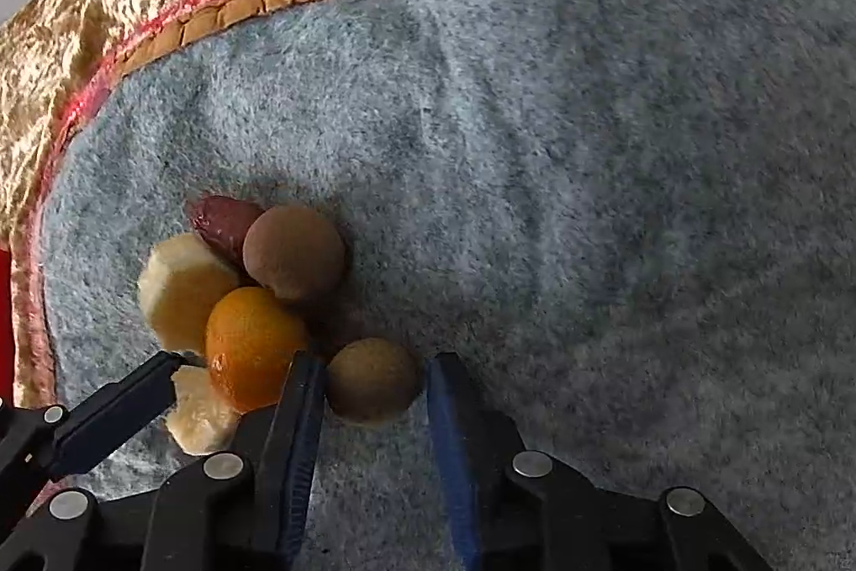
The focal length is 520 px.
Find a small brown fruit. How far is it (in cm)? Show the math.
Pixel: (373, 380)
Edges: (374, 337), (374, 424)
Size in pixels = 424 - 337 = 87 px
Actual size ≈ 2.0 cm
Depth = focal length · actual size / size in pixels = 520 · 2.0 / 87 = 12.0 cm
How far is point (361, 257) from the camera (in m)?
0.13
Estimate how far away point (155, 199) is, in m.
0.16
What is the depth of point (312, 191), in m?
0.14
